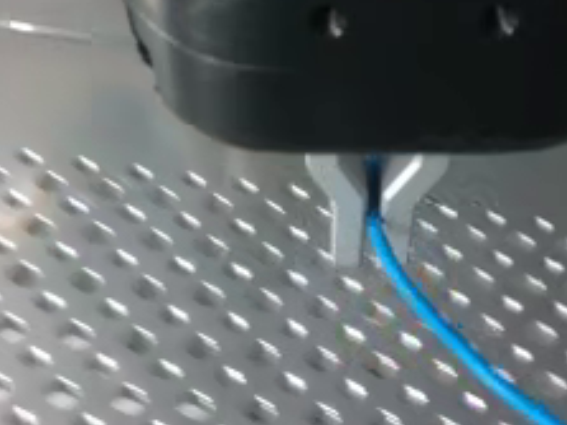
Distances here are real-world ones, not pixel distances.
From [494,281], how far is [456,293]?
0.055 feet

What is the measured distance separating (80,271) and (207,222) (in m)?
0.048

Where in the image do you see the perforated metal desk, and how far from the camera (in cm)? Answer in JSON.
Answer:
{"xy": [19, 365], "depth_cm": 24.3}

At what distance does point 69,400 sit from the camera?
23.8cm

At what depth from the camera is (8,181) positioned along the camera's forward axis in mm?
285

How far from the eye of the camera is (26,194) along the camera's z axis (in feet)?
0.926

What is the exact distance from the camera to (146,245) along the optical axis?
0.276m

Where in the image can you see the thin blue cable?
(484, 377)

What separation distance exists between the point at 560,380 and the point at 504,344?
0.072 ft

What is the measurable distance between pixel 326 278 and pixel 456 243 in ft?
0.181

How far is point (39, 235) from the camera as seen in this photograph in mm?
272

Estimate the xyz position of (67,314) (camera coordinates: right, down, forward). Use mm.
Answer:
(-70, 33, 255)

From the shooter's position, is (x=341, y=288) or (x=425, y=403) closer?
(x=425, y=403)

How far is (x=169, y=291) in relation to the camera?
0.872 ft

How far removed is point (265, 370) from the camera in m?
0.252

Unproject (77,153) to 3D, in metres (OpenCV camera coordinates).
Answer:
(-0.078, -0.022, 0.297)

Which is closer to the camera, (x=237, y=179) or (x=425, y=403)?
(x=425, y=403)

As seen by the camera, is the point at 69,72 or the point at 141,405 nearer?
the point at 141,405

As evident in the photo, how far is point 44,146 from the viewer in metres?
0.297
